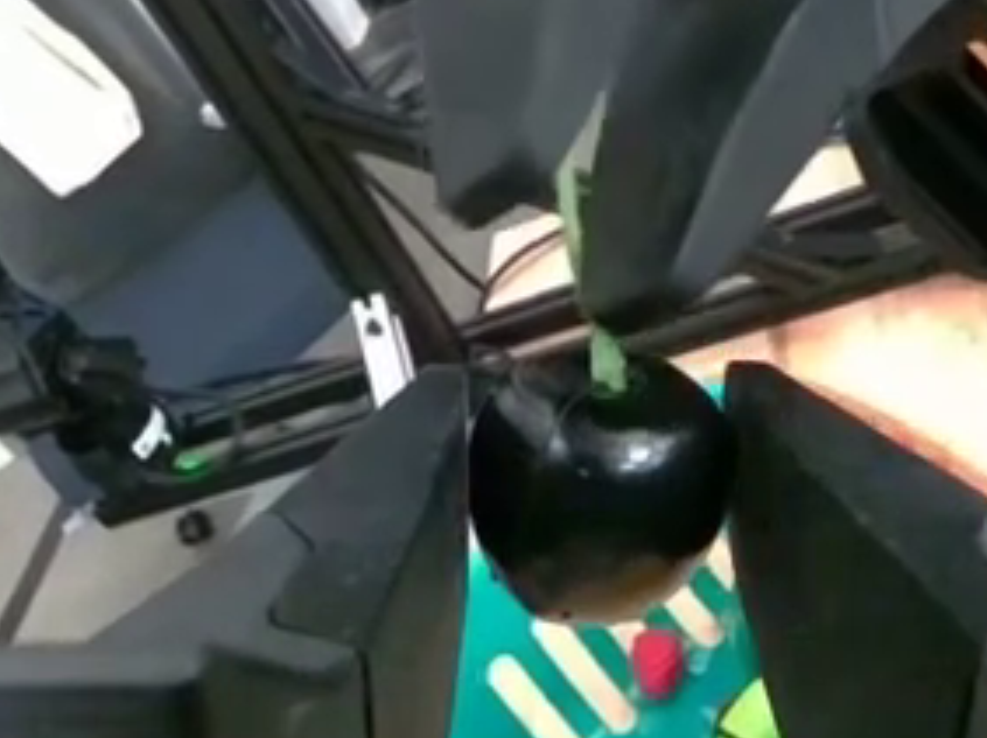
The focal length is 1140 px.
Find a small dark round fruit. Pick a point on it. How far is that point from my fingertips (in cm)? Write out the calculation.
Where the fingertips would meet: at (611, 412), depth ≈ 10.9 cm
Small dark round fruit: at (600, 466), depth ≈ 9.6 cm
Ahead = object depth - fingertip depth = 9.6 - 10.9 = -1.3 cm
Right of the fingertips ≈ -0.2 cm
Down from the fingertips ≈ 0.2 cm
Total distance = √(ahead² + right² + down²) = √((-1.3)² + (-0.2)² + 0.2²) = 1.3 cm
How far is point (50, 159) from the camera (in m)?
1.741
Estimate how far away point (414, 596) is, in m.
0.072
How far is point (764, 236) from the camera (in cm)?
61.5
